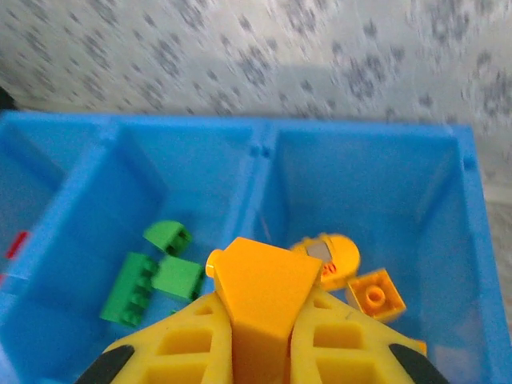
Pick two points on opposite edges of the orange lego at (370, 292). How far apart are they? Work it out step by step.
Physical span ≈ 4.0 cm
Endpoints: (361, 276), (386, 321)
Span in pixels = √((386 − 361)² + (321 − 276)²) = 51 px
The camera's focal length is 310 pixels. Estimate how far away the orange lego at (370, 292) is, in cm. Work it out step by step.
Distance = focal length × physical span ÷ span in pixels = 310 × 4.0 ÷ 51 = 24.3 cm
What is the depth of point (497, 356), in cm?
14.9
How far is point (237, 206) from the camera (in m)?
0.222
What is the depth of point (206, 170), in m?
0.326
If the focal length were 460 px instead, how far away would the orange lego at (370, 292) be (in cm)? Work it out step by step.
Distance = focal length × physical span ÷ span in pixels = 460 × 4.0 ÷ 51 = 36.1 cm
